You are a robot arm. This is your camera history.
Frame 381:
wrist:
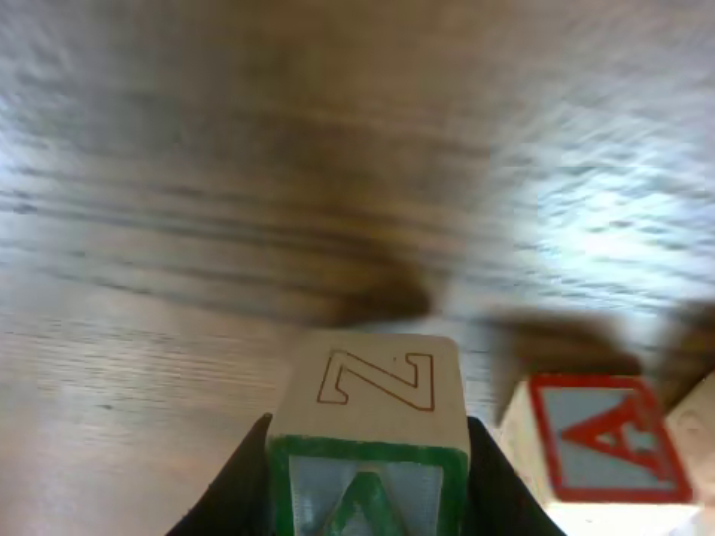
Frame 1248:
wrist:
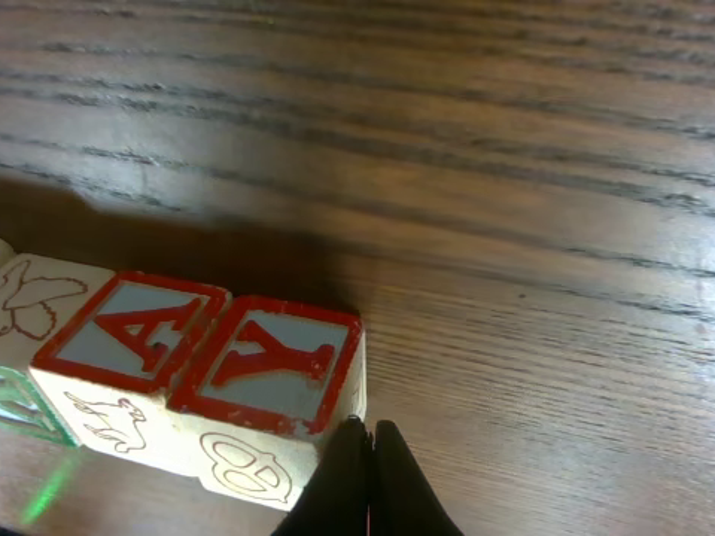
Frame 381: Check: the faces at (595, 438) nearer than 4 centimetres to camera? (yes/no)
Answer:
no
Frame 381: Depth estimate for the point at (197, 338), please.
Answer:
approx. 10.7 centimetres
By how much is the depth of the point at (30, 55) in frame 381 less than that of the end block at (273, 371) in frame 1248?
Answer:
2.9 centimetres
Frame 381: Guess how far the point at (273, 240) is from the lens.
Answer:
approx. 8.6 centimetres
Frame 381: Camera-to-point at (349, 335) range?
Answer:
approx. 9.5 centimetres
